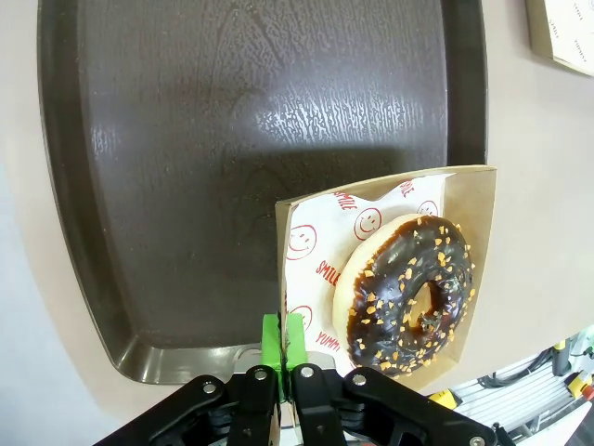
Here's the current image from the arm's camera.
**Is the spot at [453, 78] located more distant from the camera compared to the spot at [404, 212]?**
Yes

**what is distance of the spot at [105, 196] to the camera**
Approximately 20.7 cm

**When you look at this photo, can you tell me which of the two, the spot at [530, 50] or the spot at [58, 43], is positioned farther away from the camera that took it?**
The spot at [530, 50]

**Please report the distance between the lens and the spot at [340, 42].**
Approximately 19.2 cm

